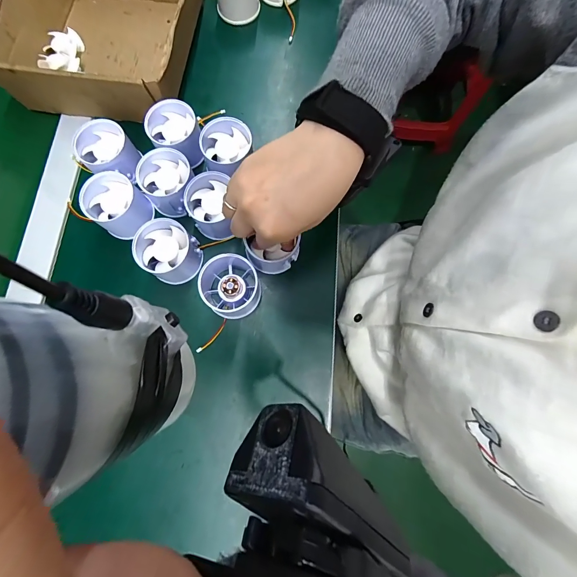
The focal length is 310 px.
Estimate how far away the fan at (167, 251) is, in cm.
30.2
